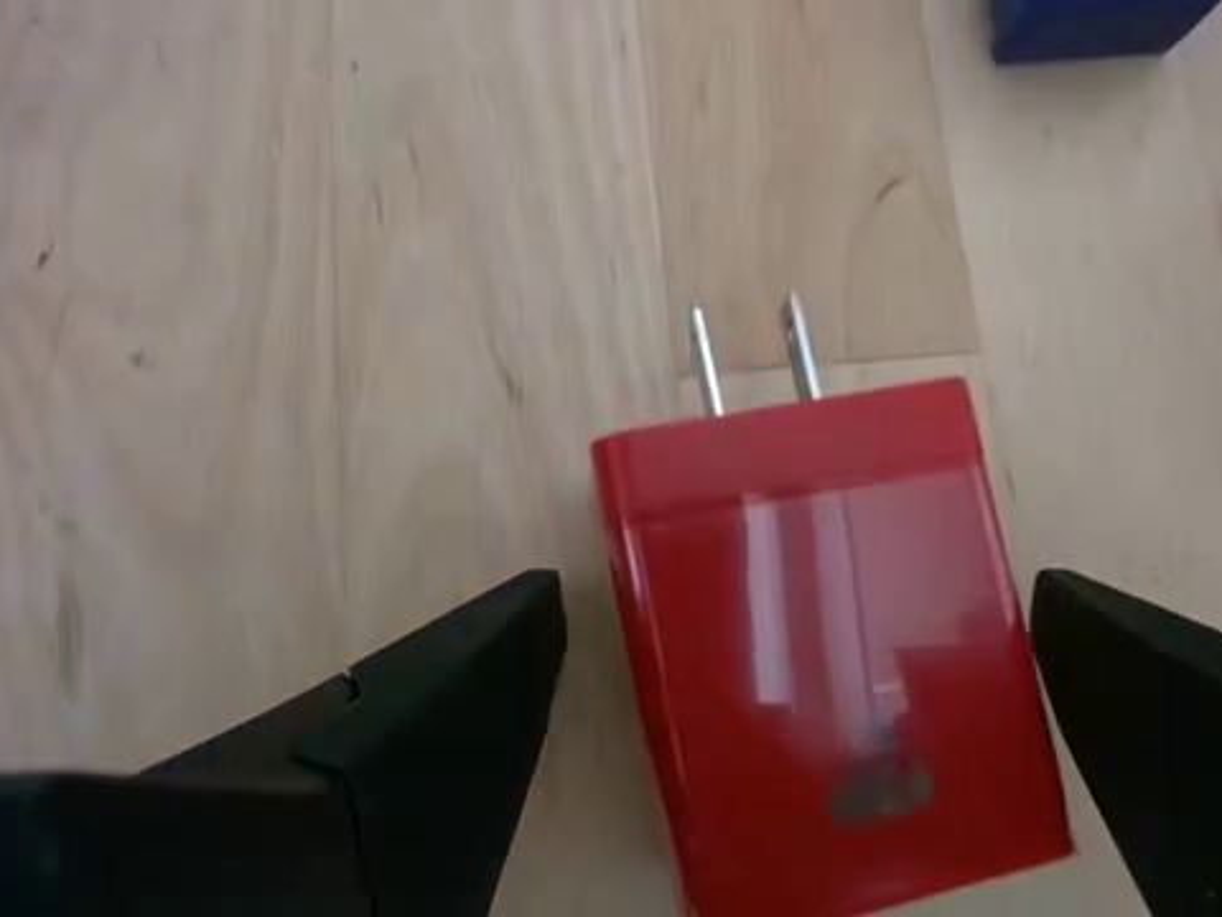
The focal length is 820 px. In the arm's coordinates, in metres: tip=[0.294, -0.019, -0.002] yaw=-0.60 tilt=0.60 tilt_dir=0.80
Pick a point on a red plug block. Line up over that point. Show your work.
Red plug block: pixel (826, 638)
Where the gripper would land: (795, 599)
Gap right in the picture ≈ -0.001 m
Gap up in the picture ≈ -0.006 m
Picture right, in the arm's axes = (cos(yaw), sin(yaw)) = (cos(-0.60), sin(-0.60)) = (0.825, -0.565)
Picture up, in the arm's axes = (-sin(yaw), cos(yaw)) = (0.565, 0.825)
Move = gap right × picture right + gap up × picture up = -0.001 × (0.825, -0.565) + (-0.006) × (0.565, 0.825) = (-0.004, -0.004) m
Goal = tip + move = (0.294, -0.019) + (-0.004, -0.004) = (0.290, -0.023) m
Length of the move = √((-0.004)² + (-0.004)²) = 0.006 m
Lined up before the move (within 0.02 m)? 0.006 < 0.02, so yes
